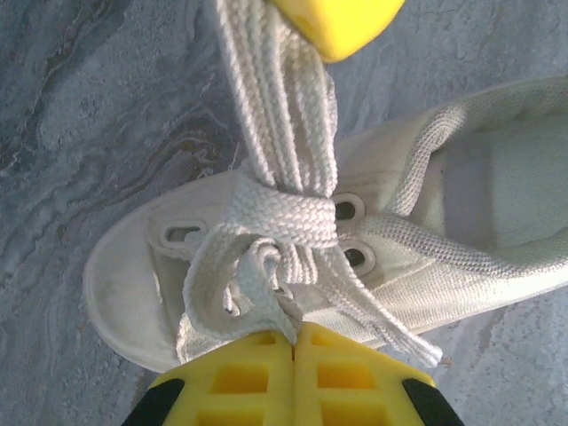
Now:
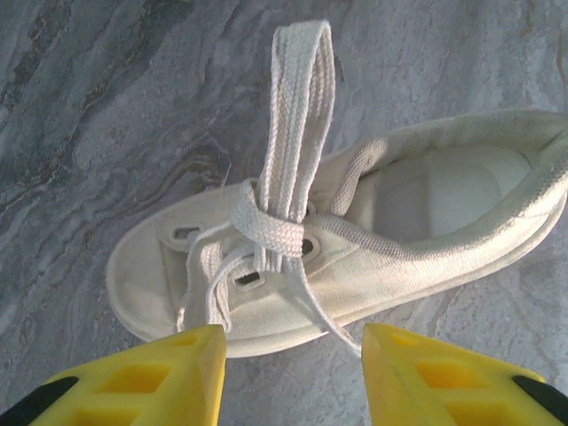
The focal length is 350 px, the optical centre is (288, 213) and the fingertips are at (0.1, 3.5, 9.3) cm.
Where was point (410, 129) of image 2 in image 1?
[497, 91]
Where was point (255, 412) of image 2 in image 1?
out of view
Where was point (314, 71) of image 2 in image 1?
out of view
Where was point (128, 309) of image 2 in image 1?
[113, 328]
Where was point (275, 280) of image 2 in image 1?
[308, 296]
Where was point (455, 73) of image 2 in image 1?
[513, 20]
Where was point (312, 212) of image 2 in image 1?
[360, 211]
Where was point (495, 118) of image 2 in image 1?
out of view
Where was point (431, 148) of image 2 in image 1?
[517, 118]
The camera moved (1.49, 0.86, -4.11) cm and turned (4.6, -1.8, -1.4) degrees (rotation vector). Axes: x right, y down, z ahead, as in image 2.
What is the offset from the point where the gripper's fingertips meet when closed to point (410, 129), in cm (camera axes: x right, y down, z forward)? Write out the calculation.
Match in image 1: (497, 91)
Lens distortion: small
With the camera's turn undone = (497, 91) rotated by (-4.6, 1.8, 1.4) degrees = (510, 125)
Shift in x = 510 − 410 = 100 px
Pixels from centre = 510 − 288 = 222 px
Depth = (focal length × move right − pixels from centre × move ahead) / shift = (350 × 1.49 − 222 × (-4.11)) / 100 = (521.5 − (-912.42)) / 100 = 1433.92 / 100 = 14.3 cm
Right of the camera = (x − centre x) × depth / focal length = (410 − 288) × 14.3 / 350 = 5.0 cm
Down from the camera = (y − centre y) × depth / focal length = (129 − 213) × 14.3 / 350 = -3.4 cm
Offset = (right, down, depth) − fingertips = (5.0, -3.4, 14.3) − (0.1, 3.5, 9.3) = (4.9, -6.9, 5.0) cm
Between the fingers? no
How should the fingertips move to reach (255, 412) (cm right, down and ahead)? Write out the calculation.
Match in image 1: out of view, so can't triangulate
Depth ≈ 21.0 cm
Right of the camera ≈ -2.0 cm
Down from the camera ≈ 12.1 cm
Offset = (right, down, depth) − fingertips = (-2.0, 12.1, 21.0) − (0.1, 3.5, 9.3) = (-2.1, 8.6, 11.7) cm
Between the fingers? no
